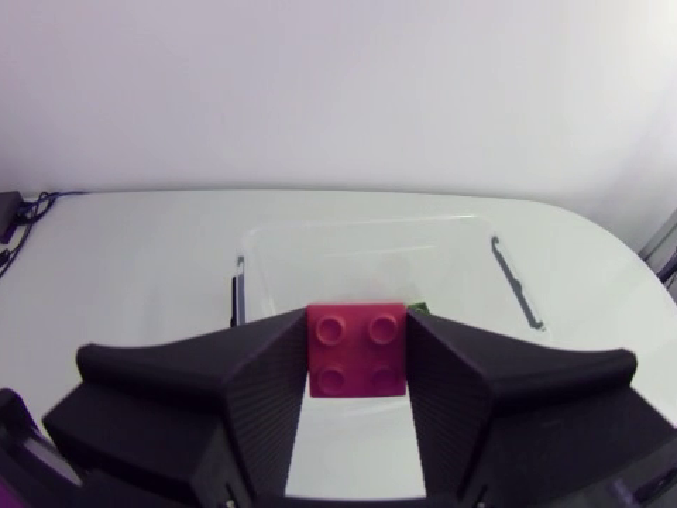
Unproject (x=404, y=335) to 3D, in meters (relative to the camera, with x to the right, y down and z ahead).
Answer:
(0.021, 0.027, 0.100)

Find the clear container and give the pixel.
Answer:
(367, 261)

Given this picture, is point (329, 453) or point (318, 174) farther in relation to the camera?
point (318, 174)

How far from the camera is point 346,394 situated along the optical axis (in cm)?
10.1

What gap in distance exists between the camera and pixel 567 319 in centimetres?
47.1

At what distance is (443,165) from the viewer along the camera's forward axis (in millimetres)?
586

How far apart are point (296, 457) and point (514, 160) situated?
66.2 centimetres

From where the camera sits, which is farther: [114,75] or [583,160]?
[583,160]

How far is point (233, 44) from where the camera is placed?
0.362 metres

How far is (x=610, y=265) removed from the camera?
1.866 feet

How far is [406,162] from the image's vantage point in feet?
1.889

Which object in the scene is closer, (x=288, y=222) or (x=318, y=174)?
(x=288, y=222)

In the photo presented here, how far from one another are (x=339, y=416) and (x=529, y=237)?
519 mm

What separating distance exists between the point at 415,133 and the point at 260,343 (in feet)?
1.745

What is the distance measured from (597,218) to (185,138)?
1.155m

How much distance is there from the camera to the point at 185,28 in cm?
32.7

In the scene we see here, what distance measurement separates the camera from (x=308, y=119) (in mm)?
482

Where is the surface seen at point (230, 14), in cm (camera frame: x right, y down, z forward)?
(-15.2, -31.7, 32.4)
